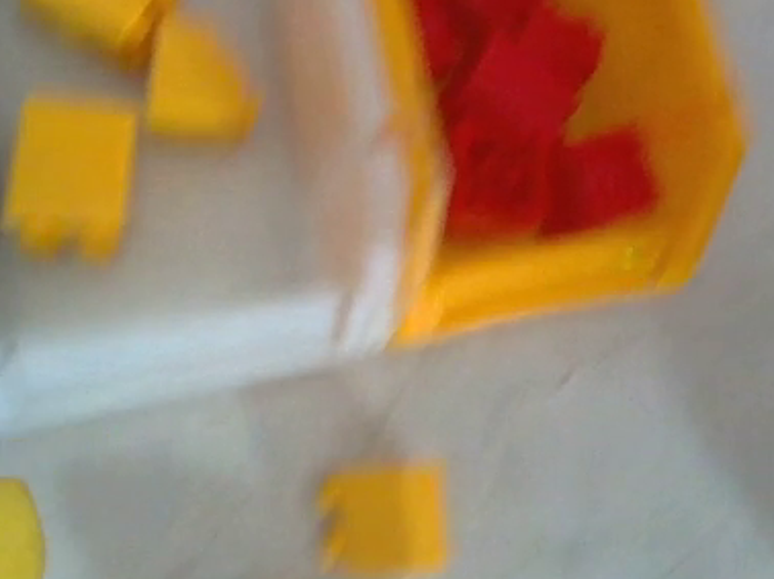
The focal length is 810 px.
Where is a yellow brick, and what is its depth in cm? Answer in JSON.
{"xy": [70, 176], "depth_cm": 23.2}
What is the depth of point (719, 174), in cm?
27.1
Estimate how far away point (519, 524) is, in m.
0.289
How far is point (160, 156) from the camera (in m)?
0.274
